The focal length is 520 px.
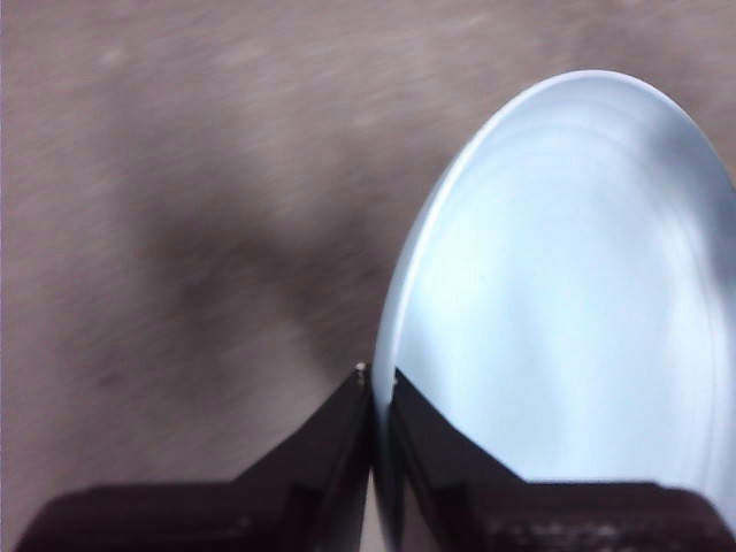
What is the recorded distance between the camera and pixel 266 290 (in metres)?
0.30

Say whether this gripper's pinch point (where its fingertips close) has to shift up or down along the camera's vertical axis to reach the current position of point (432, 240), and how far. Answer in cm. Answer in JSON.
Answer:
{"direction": "up", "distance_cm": 3.8}

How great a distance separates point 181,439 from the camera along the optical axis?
266 mm

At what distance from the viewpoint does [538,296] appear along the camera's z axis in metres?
0.18

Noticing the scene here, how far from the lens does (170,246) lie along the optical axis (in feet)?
0.97

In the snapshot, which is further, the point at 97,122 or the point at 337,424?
the point at 97,122

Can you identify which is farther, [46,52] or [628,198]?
[46,52]

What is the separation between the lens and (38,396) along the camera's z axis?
0.858 feet

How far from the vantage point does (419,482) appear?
81mm

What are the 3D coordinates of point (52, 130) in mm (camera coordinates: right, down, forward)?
(-191, -86, 309)

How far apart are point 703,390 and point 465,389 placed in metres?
0.13

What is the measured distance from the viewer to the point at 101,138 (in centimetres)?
31.2

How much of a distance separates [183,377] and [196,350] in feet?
0.05

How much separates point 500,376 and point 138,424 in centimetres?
19.1

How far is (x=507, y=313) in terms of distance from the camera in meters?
0.17

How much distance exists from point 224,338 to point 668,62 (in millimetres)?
402

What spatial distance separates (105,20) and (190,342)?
22.2 centimetres

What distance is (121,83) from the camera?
32.6 centimetres

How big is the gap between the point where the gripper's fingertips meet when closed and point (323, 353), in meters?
0.16

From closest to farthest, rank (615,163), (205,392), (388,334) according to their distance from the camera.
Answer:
(388,334), (615,163), (205,392)

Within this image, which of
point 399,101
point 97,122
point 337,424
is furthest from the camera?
point 399,101

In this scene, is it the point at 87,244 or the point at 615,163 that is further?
the point at 87,244

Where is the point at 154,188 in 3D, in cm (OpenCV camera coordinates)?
(-13.1, -5.2, 30.8)

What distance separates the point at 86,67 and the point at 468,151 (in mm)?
287

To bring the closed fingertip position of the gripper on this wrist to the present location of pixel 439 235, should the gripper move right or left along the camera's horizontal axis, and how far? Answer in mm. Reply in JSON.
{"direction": "right", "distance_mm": 19}

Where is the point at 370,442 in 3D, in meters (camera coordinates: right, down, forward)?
(-0.001, 0.037, 0.117)

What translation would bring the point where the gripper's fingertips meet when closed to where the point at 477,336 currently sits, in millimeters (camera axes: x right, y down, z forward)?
(32, -8, 34)
